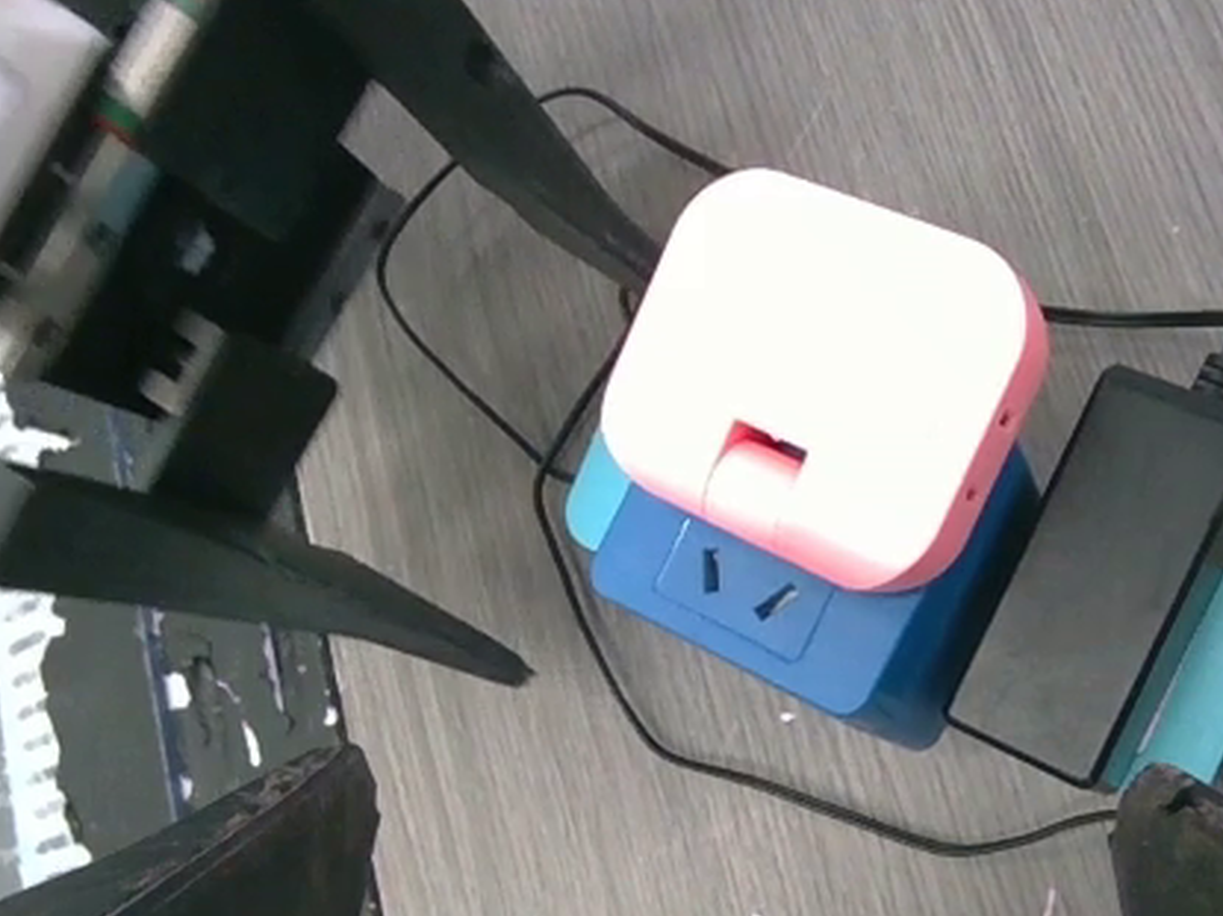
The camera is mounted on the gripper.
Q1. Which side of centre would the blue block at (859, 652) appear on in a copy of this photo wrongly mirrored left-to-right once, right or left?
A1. left

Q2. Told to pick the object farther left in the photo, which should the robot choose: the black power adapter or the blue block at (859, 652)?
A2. the blue block

